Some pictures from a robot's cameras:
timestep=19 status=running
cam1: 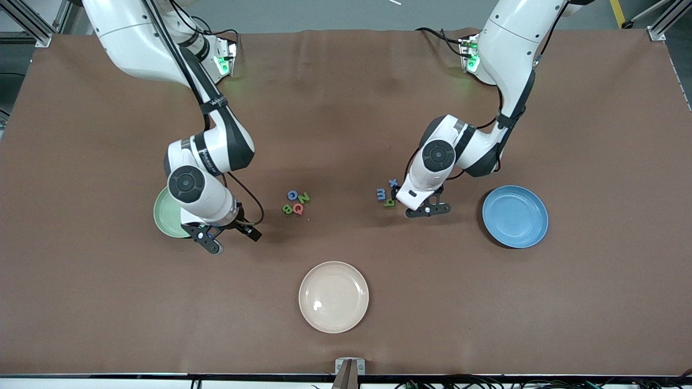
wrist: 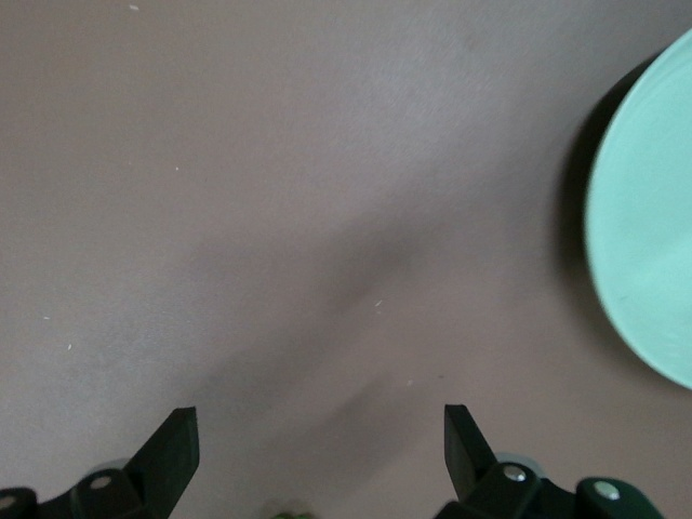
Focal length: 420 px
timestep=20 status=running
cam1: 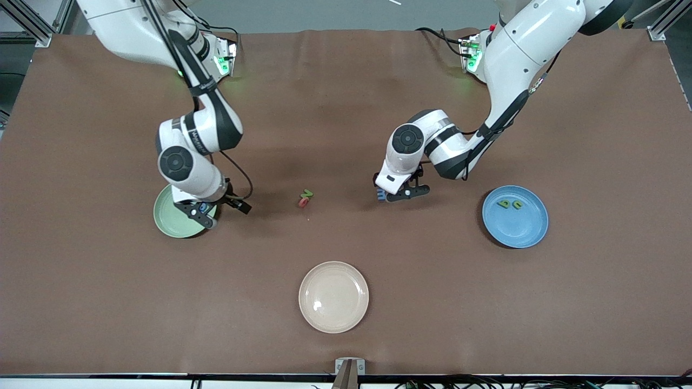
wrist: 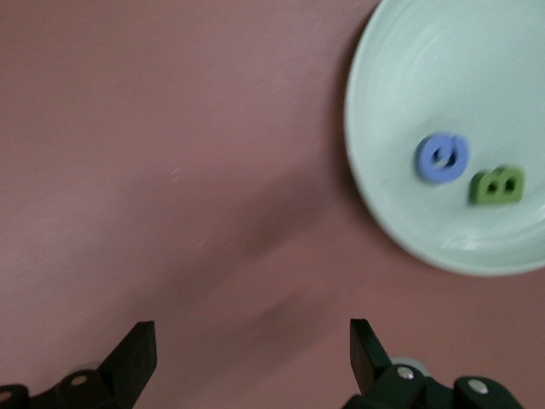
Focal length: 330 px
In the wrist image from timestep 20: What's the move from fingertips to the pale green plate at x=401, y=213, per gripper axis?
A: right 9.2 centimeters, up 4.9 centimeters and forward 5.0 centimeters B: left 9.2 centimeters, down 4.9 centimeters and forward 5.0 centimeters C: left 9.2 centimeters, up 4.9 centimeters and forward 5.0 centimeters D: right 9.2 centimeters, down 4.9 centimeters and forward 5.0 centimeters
A

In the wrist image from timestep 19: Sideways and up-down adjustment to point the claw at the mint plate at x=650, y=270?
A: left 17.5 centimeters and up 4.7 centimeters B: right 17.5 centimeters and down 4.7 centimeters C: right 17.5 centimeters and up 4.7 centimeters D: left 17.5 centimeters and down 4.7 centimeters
C

